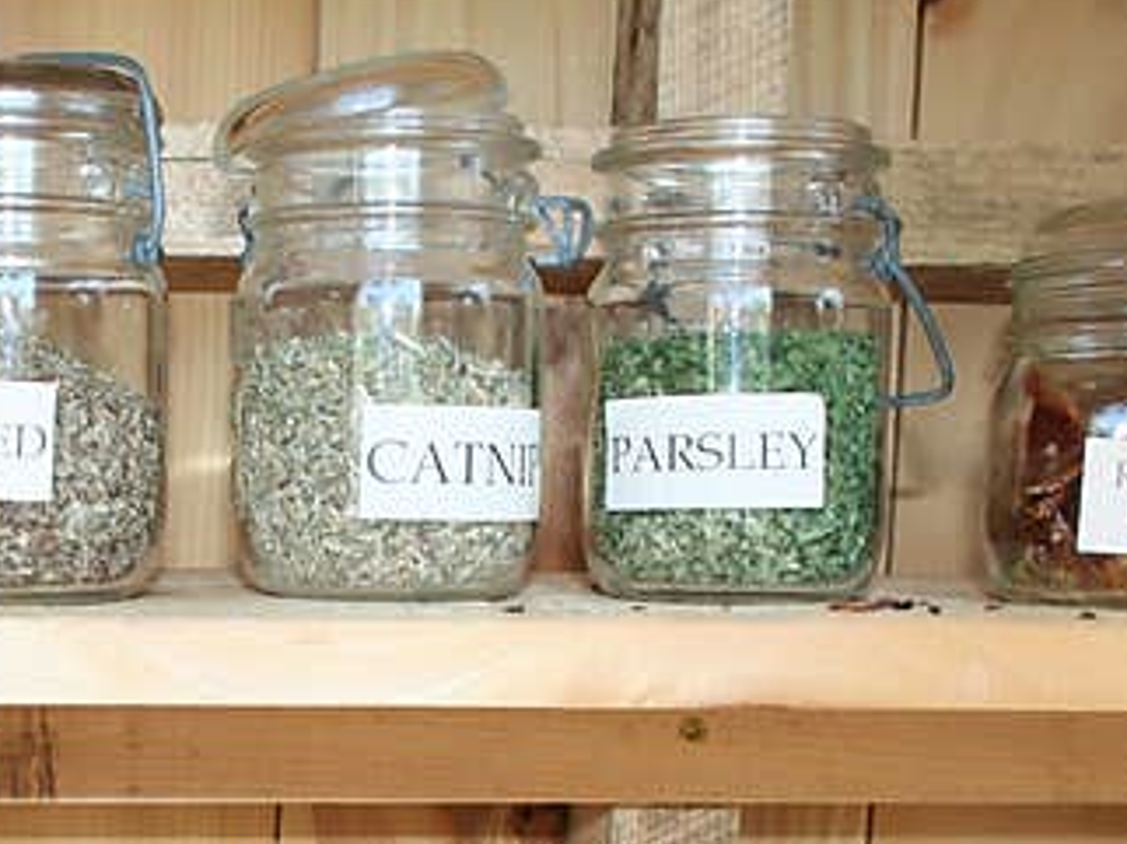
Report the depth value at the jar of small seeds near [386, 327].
Approximately 110.1 cm.
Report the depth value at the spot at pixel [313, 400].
Approximately 109.3 cm.
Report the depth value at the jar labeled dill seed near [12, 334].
Approximately 108.3 cm.
